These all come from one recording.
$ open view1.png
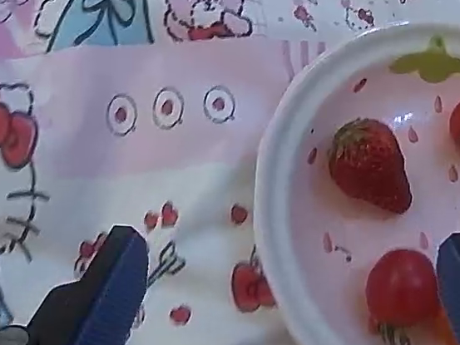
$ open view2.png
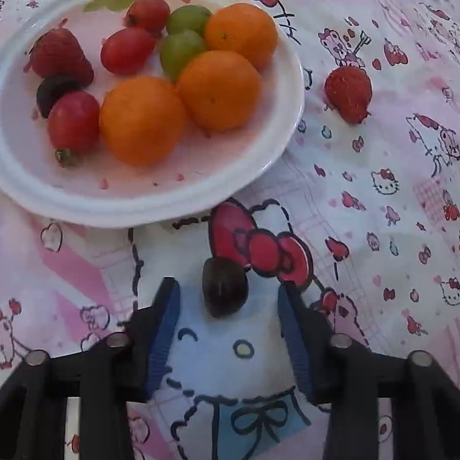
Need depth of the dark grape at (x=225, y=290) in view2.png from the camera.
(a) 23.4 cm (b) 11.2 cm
b
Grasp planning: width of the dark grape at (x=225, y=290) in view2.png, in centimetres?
1.9 cm
